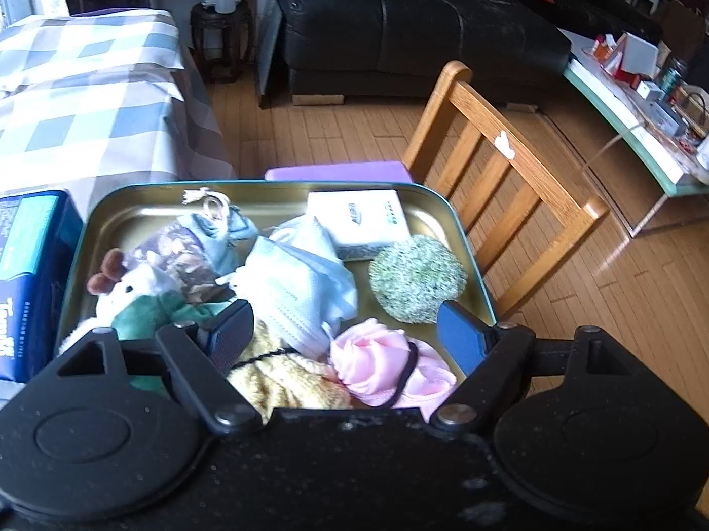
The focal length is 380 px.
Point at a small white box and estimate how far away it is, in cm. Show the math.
Position in the image: (362, 221)
Opposite edges: (357, 191), (359, 259)
Size in pixels = sqrt((359 - 357)**2 + (259 - 191)**2) = 68 px
Physical size ~ 5.4 cm
Distance = focal length * physical size / size in pixels = 380 * 5.4 / 68 = 30.2 cm
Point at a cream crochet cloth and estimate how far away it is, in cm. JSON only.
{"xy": [277, 381], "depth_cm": 18.5}
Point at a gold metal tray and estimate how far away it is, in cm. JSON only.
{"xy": [131, 212], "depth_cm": 27.7}
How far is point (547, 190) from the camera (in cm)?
29.2
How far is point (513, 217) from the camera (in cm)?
33.5
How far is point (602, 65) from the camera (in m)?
1.01
